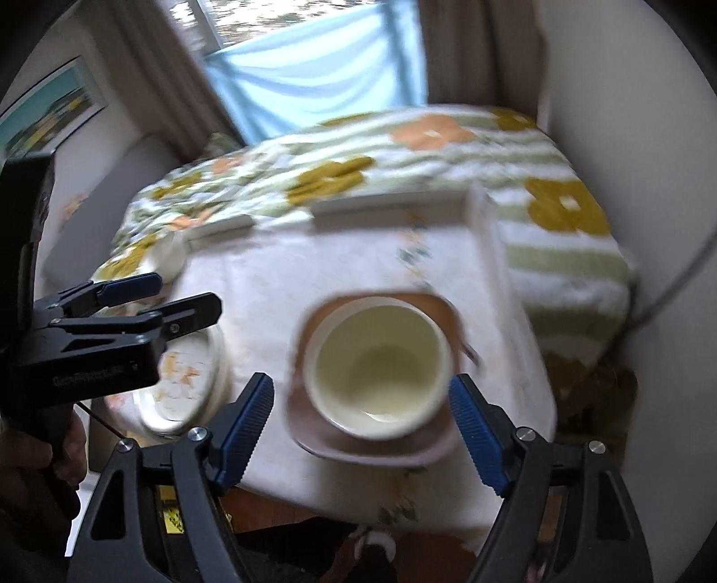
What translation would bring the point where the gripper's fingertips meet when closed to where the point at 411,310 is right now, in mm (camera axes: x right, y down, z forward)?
(42, -33, 92)

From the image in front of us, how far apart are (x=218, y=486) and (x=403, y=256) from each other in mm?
326

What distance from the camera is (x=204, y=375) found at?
0.298 metres

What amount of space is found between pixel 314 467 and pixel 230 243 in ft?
1.315

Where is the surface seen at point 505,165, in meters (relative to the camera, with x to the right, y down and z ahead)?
(0.446, -0.428, 0.674)

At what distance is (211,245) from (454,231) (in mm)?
437

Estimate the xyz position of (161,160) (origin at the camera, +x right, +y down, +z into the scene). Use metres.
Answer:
(-1.205, -0.884, 1.172)

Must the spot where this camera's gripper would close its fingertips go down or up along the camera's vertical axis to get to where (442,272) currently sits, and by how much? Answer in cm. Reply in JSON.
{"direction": "up", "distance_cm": 7.7}

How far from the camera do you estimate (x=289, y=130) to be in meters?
1.365

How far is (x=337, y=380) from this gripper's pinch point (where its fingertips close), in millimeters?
122

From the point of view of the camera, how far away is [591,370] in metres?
0.504

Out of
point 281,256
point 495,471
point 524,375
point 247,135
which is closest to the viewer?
point 495,471

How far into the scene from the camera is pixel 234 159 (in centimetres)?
113.9

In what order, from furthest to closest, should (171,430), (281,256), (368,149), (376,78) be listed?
(376,78) → (368,149) → (281,256) → (171,430)

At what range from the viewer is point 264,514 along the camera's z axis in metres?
0.814

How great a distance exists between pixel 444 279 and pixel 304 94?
147.8cm

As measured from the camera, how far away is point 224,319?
367mm

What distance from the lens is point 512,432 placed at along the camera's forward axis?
70 mm

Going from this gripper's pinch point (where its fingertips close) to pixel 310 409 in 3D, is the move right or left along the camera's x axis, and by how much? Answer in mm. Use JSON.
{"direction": "left", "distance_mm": 41}

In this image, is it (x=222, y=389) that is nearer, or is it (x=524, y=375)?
(x=524, y=375)

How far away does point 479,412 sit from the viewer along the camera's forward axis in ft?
0.271

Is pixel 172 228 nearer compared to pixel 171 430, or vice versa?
pixel 171 430

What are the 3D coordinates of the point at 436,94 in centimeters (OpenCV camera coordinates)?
(36.5, -100.1, 97.9)

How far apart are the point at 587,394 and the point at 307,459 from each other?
2.516 feet

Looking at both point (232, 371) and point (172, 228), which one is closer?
point (232, 371)

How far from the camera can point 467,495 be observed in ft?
0.618

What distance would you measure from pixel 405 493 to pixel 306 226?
386mm
